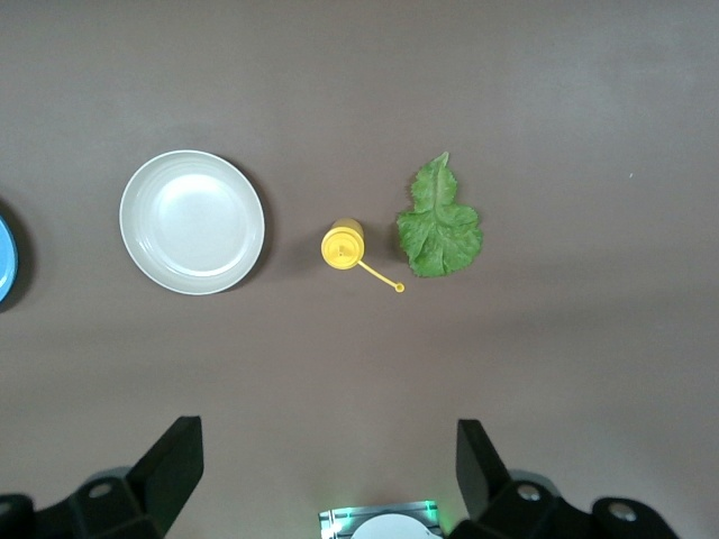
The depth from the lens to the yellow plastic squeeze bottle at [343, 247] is 18.5 in.
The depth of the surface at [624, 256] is 24.7 in.
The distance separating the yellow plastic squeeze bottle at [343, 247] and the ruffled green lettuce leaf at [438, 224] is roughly 7.4 in.
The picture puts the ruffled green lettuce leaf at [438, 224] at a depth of 23.7 in.
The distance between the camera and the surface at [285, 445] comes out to 27.2 in.
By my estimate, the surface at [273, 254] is 24.7 in from the camera.
